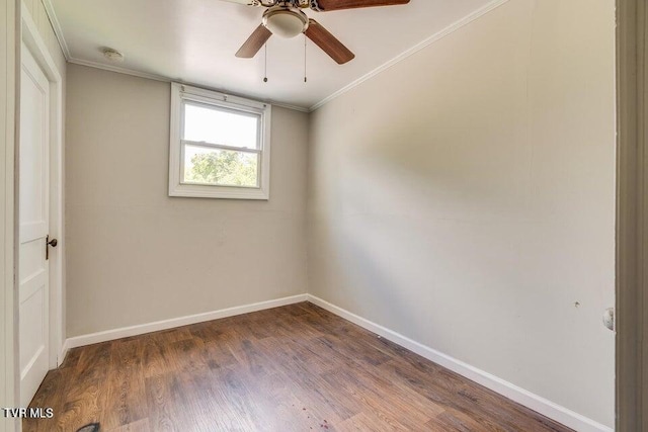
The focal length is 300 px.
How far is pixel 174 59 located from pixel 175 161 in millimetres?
928

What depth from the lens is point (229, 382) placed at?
2057 mm

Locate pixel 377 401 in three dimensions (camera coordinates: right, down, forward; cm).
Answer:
(33, 116, 186)

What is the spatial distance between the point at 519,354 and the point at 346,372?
114cm

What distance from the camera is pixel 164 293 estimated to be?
296cm

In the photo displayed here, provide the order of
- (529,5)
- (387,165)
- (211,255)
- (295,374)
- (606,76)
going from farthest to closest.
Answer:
(211,255)
(387,165)
(295,374)
(529,5)
(606,76)

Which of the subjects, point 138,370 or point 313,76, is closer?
point 138,370

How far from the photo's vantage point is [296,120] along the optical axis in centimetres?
379

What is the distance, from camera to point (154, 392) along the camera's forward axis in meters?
1.94

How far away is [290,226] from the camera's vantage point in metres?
3.75

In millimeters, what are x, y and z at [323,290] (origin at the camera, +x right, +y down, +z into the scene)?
(-6, 907, 3602)

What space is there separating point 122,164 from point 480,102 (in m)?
3.03

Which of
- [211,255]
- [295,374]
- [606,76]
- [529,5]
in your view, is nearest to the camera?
[606,76]

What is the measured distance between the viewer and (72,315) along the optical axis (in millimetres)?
2555

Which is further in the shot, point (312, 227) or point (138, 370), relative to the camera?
point (312, 227)

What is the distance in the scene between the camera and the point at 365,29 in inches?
84.4

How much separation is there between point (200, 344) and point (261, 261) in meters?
1.14

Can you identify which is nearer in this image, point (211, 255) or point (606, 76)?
point (606, 76)

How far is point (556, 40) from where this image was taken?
165 cm

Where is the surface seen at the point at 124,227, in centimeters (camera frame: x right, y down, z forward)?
(-186, 10, 277)

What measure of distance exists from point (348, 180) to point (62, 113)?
2490mm

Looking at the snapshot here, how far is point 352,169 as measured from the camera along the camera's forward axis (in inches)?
123

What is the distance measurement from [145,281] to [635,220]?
3323mm
